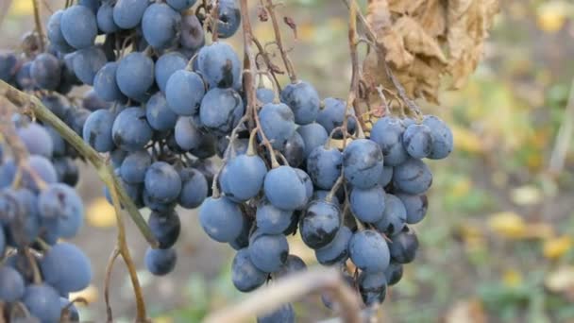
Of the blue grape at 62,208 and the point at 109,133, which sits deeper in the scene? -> The point at 109,133.
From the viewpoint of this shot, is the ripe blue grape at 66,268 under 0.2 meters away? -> No.
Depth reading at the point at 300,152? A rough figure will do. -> Around 0.44 meters.
